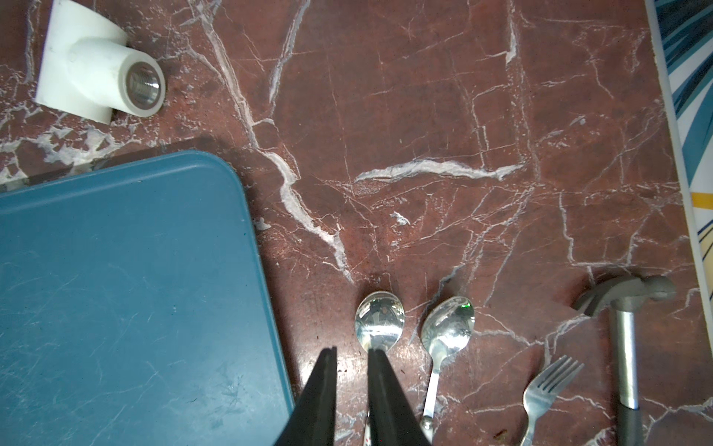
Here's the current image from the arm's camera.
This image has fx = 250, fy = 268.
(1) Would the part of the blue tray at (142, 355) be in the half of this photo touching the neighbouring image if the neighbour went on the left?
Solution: yes
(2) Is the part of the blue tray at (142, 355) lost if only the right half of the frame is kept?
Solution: yes
